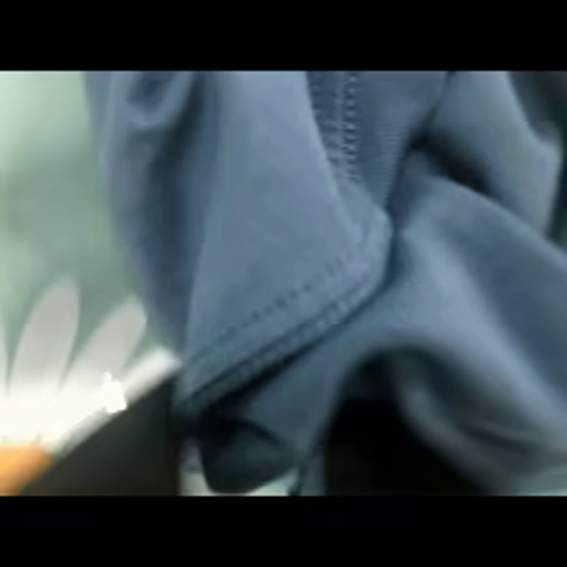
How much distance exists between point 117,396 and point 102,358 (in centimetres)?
1.4

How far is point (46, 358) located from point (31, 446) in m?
0.025

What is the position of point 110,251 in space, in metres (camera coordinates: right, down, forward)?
(-0.041, -0.011, 0.160)

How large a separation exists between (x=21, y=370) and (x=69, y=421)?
0.074 ft

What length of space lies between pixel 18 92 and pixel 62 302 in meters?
0.052

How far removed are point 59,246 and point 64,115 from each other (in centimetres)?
3.2

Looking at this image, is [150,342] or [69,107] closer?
[69,107]

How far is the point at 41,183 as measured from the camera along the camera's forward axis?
0.143 meters

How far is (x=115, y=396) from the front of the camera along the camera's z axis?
0.177m

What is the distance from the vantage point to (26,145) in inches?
5.42

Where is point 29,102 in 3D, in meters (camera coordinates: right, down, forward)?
(-0.052, -0.042, 0.135)

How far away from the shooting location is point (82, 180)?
149 mm

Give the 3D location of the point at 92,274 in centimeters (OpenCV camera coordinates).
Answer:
(-4.5, -0.5, 15.9)

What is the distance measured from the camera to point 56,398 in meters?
0.165

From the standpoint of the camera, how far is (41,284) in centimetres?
15.1

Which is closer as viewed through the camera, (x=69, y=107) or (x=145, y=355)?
(x=69, y=107)

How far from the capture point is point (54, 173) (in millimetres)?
144

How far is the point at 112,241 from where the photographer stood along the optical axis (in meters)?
0.160

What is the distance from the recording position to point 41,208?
145 mm
